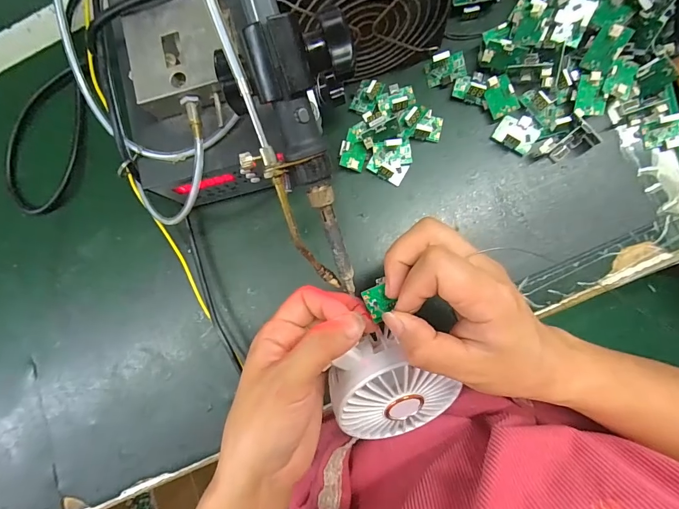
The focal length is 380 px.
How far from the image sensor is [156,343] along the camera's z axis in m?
0.33

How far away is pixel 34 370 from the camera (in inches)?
13.32

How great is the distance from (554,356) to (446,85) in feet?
0.72

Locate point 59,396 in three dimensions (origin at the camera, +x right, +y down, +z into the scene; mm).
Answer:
(-250, 127, 337)

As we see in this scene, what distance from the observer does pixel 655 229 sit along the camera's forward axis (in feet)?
0.94

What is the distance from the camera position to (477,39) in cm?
30.7

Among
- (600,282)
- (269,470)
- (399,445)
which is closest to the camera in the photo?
(269,470)

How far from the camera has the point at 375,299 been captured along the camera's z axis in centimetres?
22.3

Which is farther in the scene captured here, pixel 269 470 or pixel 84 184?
pixel 84 184

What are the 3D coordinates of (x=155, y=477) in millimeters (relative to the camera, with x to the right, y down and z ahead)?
(-157, 191, 323)

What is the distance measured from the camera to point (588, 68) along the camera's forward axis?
285mm

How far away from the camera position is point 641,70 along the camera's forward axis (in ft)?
0.91

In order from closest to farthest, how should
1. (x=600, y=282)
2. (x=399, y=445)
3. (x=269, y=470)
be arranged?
1. (x=269, y=470)
2. (x=600, y=282)
3. (x=399, y=445)

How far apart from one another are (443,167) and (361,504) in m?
0.29

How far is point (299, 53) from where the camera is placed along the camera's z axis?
16.5 cm

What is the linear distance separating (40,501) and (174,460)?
13.0 cm

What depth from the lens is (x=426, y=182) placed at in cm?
31.4

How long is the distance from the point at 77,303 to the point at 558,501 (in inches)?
15.38

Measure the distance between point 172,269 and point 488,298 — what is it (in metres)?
0.26

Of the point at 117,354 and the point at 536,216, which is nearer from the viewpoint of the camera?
the point at 536,216

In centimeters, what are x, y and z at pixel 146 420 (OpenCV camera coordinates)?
(-16.5, 14.2, 32.4)

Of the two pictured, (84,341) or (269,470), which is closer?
(269,470)

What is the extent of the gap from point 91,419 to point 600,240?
0.45m
